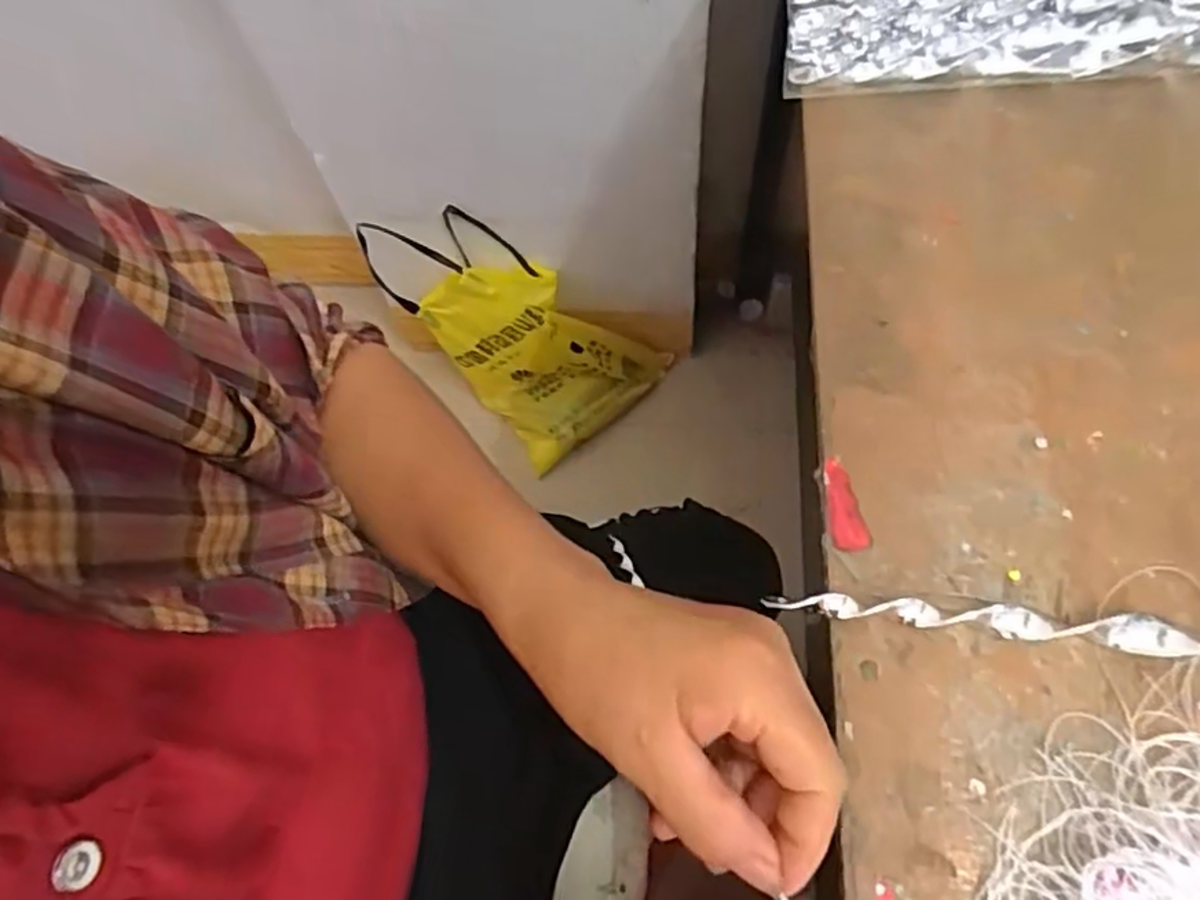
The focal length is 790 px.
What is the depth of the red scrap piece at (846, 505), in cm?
39.3
